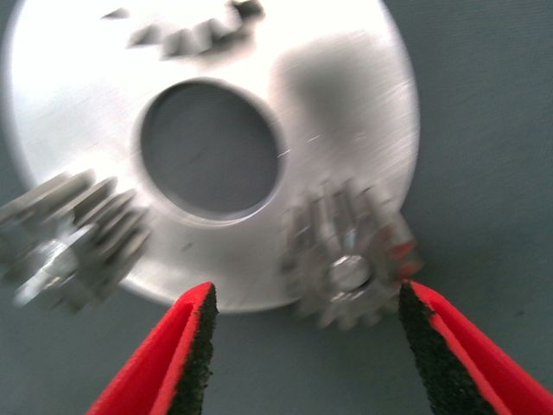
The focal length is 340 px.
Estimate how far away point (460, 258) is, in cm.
13.4
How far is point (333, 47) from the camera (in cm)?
9.8
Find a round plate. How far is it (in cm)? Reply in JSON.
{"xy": [321, 67], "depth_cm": 10.0}
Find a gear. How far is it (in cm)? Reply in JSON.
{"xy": [73, 237], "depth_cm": 10.0}
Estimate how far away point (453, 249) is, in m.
0.132
